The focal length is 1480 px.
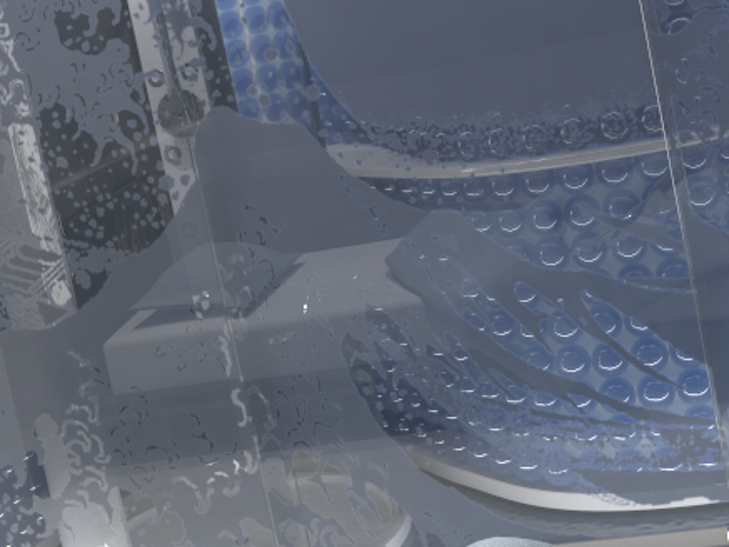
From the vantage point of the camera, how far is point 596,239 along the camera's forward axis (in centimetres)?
337

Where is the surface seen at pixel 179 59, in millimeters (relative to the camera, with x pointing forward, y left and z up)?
(3410, 432, 499)

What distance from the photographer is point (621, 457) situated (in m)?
3.49

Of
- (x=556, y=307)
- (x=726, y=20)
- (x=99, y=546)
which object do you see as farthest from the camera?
(x=99, y=546)

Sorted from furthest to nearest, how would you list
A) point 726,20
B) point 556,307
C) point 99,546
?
point 99,546 → point 556,307 → point 726,20

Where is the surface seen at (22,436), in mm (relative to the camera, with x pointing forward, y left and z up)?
(3730, 862, -410)

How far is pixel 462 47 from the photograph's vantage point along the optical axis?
331 cm

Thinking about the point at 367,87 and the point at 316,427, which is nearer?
the point at 367,87

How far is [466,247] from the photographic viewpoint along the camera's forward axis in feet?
11.2

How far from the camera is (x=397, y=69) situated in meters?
3.34

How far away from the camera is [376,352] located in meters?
3.52

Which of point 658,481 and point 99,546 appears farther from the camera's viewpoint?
point 99,546

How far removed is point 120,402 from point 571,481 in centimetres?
109

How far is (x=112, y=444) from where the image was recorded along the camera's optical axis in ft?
12.1

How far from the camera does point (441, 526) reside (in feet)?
11.8

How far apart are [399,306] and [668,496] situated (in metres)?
0.74

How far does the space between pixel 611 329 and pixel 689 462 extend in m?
0.35

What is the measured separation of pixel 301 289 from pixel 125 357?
19.2 inches

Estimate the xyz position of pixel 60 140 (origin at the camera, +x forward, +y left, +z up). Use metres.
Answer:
(3.53, 0.73, 0.32)

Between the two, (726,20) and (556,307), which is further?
(556,307)

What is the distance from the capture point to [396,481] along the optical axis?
3.59 metres

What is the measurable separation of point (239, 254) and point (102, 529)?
32.2 inches

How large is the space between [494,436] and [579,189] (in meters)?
0.62
